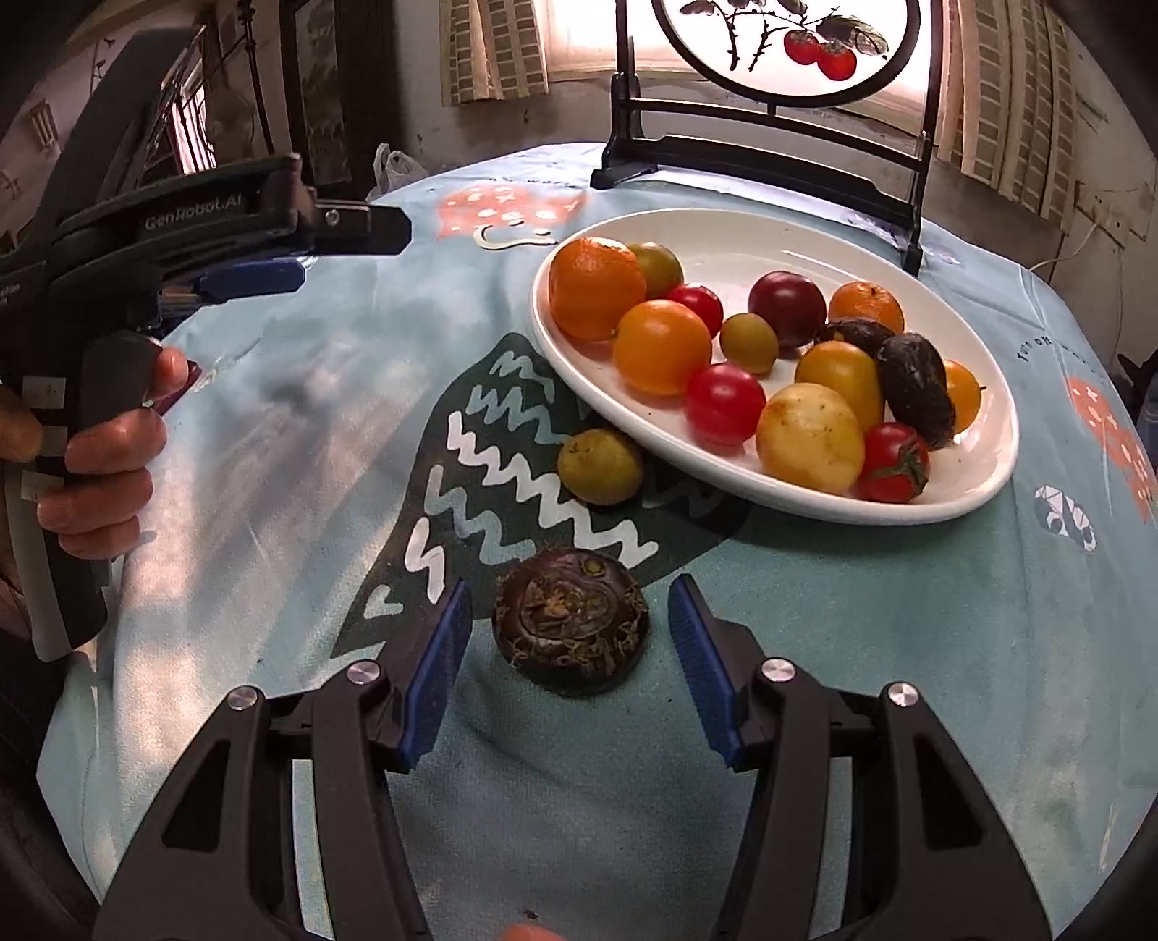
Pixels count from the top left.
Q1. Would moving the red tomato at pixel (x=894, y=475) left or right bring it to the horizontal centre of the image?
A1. left

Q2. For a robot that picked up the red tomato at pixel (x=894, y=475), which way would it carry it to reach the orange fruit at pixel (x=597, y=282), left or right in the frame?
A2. left

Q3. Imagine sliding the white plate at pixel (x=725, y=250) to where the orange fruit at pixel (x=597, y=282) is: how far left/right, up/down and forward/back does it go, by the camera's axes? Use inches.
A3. left: 3.7, down: 3.0, back: 3.8

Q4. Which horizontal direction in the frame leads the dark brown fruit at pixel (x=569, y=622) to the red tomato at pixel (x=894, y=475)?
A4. right

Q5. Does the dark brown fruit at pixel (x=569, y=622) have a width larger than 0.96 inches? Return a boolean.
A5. True

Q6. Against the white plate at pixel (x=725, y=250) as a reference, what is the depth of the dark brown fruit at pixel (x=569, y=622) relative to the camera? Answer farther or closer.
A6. closer

